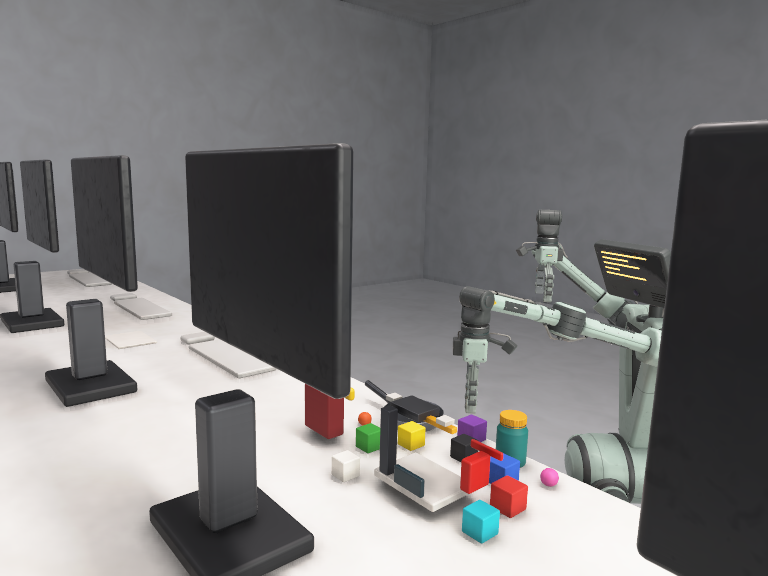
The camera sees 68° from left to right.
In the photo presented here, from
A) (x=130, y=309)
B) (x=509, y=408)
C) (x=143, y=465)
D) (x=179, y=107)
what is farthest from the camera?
(x=179, y=107)

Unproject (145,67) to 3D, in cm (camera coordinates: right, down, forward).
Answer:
(-243.2, -224.8, 578.9)

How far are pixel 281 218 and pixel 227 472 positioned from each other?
50.1cm

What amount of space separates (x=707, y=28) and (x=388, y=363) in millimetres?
4484

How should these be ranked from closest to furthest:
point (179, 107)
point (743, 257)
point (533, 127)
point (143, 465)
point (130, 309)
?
1. point (743, 257)
2. point (143, 465)
3. point (130, 309)
4. point (179, 107)
5. point (533, 127)

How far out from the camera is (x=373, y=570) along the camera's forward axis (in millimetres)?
1062

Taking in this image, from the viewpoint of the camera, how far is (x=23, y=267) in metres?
2.637

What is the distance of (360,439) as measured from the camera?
1.528 metres

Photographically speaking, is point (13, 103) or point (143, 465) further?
point (13, 103)

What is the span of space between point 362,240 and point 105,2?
4.039 m

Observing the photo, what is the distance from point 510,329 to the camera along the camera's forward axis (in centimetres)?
590.4

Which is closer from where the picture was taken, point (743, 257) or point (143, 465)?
point (743, 257)

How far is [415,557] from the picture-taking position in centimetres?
110.2

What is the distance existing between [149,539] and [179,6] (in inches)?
240.51

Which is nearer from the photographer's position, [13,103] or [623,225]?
[13,103]

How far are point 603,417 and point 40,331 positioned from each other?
3.282 metres

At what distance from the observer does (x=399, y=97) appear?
8.008 meters

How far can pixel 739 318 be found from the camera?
44.9 centimetres

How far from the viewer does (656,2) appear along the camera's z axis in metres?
5.835

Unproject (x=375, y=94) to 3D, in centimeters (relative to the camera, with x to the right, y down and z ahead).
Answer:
(-11.6, -263.4, 772.8)

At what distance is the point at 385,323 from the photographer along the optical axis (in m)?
6.030

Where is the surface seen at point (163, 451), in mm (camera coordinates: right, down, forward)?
(-583, 432, 1500)

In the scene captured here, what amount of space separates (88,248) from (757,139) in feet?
6.648
